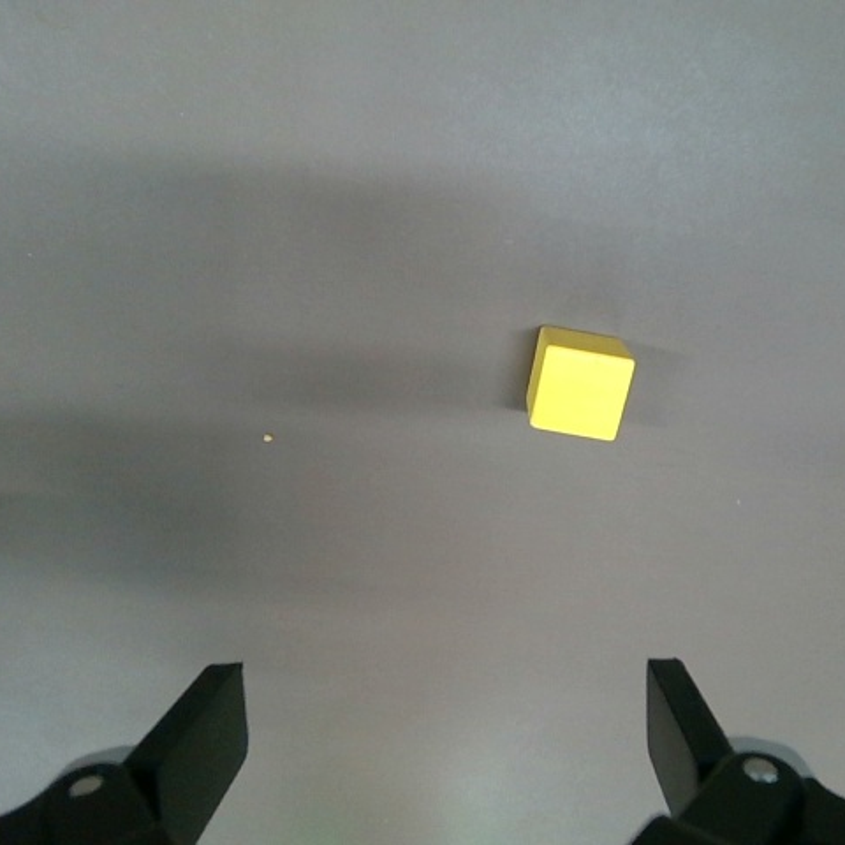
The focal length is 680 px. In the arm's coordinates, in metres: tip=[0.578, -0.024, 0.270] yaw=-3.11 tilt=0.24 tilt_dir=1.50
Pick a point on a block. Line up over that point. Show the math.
Block: at (581, 384)
Where the gripper would land: (480, 369)
Error right in the image ≈ 0.057 m
Error up in the image ≈ 0.004 m
Image right, in the arm's axes = (cos(yaw), sin(yaw)) = (cos(-3.11), sin(-3.11)) = (-1.000, -0.032)
Image up, in the arm's axes = (-sin(yaw), cos(yaw)) = (0.032, -1.000)
Move = error right × image right + error up × image up = 0.057 × (-1.000, -0.032) + 0.004 × (0.032, -1.000) = (-0.057, -0.006) m
Goal = tip + move = (0.578, -0.024) + (-0.057, -0.006) = (0.521, -0.030) m
Length of the move = √((-0.057)² + (-0.006)²) = 0.057 m
Lined up before moving (within 0.02 m)? 0.057 ≥ 0.02, so no
